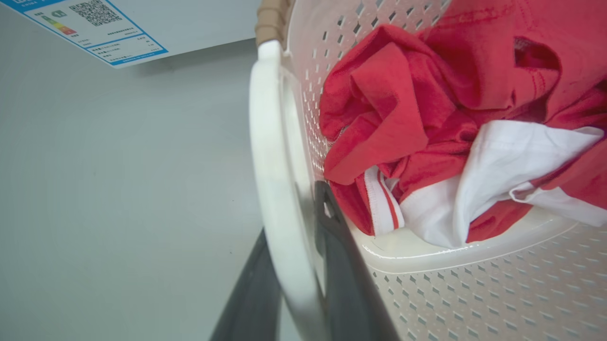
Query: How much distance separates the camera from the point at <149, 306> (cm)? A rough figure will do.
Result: The depth is 27 cm.
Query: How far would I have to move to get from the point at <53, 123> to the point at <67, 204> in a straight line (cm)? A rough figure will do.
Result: Straight line: 10 cm.
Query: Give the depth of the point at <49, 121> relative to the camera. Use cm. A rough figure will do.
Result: Around 27 cm.
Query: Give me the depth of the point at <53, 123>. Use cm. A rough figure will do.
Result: The camera is 27 cm from the point at <53, 123>.
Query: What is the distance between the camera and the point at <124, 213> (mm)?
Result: 273 mm or so.
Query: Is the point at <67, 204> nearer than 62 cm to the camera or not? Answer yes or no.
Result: yes
